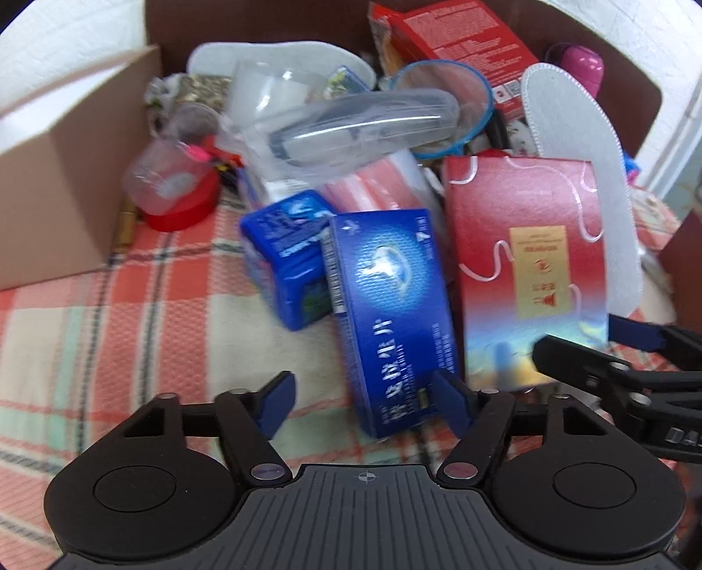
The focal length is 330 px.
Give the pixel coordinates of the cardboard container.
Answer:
(57,184)

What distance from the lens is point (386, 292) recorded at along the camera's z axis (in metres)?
0.155

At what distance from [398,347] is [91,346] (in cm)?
19.8

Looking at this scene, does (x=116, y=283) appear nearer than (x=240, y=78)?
Yes

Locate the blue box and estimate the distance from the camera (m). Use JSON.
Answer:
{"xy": [391, 307], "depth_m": 0.155}

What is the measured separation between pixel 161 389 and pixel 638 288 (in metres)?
0.367

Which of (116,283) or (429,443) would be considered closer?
(429,443)

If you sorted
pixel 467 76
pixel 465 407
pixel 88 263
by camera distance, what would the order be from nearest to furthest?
1. pixel 465 407
2. pixel 88 263
3. pixel 467 76

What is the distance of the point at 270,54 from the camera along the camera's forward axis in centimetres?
28.1

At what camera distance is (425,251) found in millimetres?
168

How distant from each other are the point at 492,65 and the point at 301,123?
179 mm

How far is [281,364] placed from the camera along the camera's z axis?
18.0 centimetres

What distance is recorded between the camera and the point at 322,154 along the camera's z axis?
0.639 ft

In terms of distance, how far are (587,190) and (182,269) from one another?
27.4 cm

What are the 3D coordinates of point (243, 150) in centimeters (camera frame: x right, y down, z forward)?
(-7.7, -9.4, 18.5)

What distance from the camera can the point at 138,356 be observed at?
0.542 feet

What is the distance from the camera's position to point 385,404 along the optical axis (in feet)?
0.495

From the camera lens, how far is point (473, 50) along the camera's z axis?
8.51 inches

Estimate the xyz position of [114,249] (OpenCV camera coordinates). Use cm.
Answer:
(-19.9, -3.9, 20.3)
